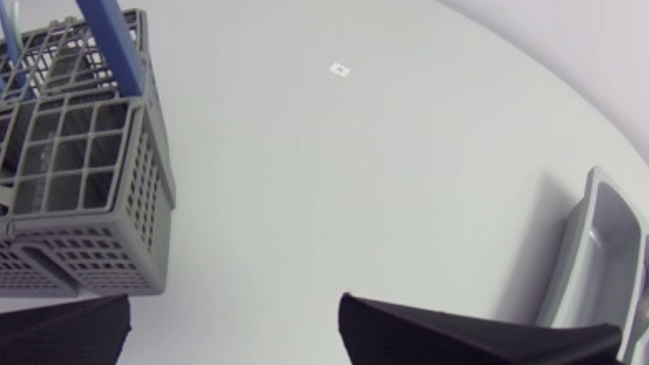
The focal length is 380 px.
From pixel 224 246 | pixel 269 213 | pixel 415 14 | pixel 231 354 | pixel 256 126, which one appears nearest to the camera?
pixel 231 354

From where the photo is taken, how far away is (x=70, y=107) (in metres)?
0.151

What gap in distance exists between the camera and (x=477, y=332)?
6.3 centimetres

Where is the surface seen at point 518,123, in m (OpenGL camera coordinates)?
(0.225, 0.068, -0.388)

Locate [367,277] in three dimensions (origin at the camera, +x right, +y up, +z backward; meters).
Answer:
(0.032, -0.066, -0.259)

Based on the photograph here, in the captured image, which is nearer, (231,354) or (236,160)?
(231,354)

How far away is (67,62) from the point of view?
0.169 meters

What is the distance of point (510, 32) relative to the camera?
50.0 centimetres

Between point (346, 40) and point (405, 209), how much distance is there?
21.2 cm

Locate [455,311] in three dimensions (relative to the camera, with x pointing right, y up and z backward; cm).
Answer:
(10.1, -9.1, -25.7)

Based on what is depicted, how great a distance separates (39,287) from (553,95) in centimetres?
59.4

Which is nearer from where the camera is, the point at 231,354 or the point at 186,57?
the point at 231,354

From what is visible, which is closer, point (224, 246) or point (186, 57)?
point (224, 246)

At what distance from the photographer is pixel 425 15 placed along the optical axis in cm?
47.2

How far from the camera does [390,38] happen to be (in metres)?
0.422

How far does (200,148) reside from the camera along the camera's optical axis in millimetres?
291

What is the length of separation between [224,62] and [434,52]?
24.5 centimetres

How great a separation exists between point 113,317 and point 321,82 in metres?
0.311

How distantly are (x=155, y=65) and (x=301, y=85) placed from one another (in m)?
0.146

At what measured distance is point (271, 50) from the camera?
372mm

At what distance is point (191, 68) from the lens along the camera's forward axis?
34.0 cm

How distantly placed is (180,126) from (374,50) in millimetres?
229

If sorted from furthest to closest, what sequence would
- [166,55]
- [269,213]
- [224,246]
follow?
1. [166,55]
2. [269,213]
3. [224,246]
